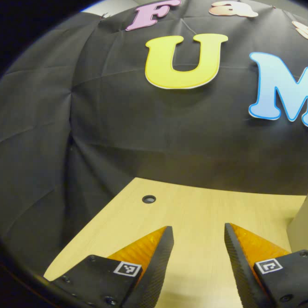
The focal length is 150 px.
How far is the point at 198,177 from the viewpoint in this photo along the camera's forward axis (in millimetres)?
569

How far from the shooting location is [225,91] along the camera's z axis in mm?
405

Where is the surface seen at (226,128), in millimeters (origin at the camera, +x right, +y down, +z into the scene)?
(240, -104, 449)

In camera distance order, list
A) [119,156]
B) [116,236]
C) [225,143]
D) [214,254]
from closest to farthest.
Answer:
[214,254], [116,236], [225,143], [119,156]

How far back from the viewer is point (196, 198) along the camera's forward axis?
0.523m

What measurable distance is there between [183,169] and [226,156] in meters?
0.186

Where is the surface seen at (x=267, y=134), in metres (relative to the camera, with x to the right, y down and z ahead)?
(0.374, -0.081, 0.387)

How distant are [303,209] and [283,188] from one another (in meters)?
0.256

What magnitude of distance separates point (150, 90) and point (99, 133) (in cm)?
36.8

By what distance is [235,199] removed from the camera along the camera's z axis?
0.477 m

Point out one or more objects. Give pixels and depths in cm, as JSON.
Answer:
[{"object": "pale wooden desktop", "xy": [196, 209], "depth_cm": 46.5}]

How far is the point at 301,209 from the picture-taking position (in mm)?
211

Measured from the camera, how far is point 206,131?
1.593 feet

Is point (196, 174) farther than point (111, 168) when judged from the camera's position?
No

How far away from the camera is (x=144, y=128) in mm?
595

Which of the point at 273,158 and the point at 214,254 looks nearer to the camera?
the point at 214,254

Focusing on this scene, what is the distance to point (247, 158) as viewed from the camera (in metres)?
0.452

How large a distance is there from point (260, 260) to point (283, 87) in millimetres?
539
